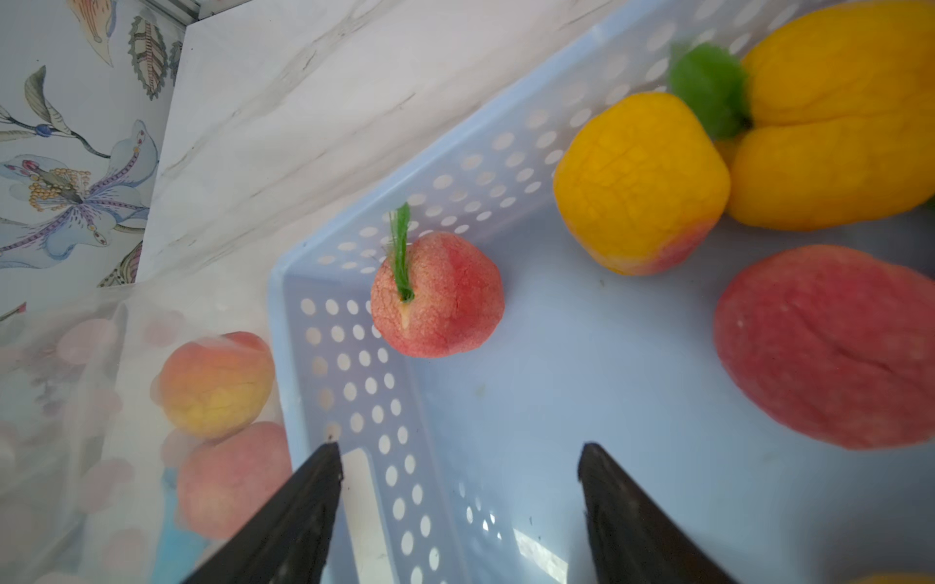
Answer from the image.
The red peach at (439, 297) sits seven centimetres from the gripper's fingertips.
